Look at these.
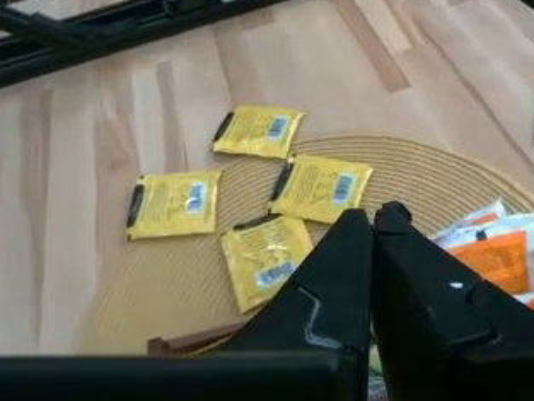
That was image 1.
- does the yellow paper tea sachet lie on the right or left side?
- left
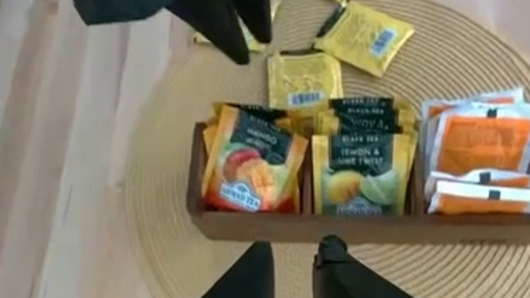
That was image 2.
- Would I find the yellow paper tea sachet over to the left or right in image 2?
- right
